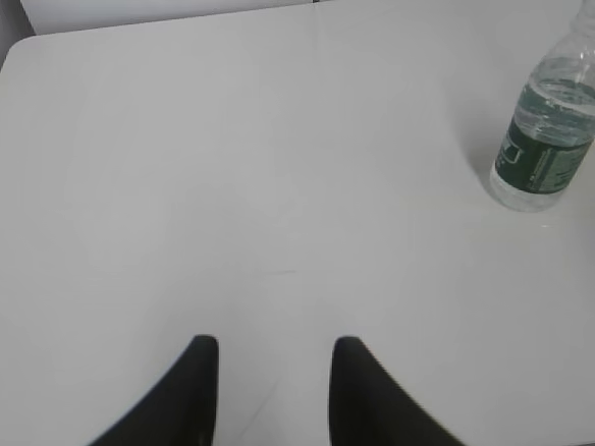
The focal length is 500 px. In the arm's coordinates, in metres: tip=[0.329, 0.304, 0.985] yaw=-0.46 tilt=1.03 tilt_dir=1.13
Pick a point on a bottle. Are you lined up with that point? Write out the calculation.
Bottle: pixel (550, 132)
Spot straight below the gripper: below the image
Error right in the image ≈ 0.194 m
Error up in the image ≈ 0.238 m
Image right, in the arm's axes = (cos(yaw), sin(yaw)) = (cos(-0.46), sin(-0.46)) = (0.896, -0.444)
Image up, in the arm's axes = (-sin(yaw), cos(yaw)) = (0.444, 0.896)
Move = error right × image right + error up × image up = 0.194 × (0.896, -0.444) + 0.238 × (0.444, 0.896) = (0.279, 0.127) m
Target = tip + move = (0.329, 0.304) + (0.279, 0.127) = (0.608, 0.431) m
Distance to move = √(0.279² + 0.127²) = 0.307 m
Lined up (within 0.02 m)? 0.307 ≥ 0.02, so no
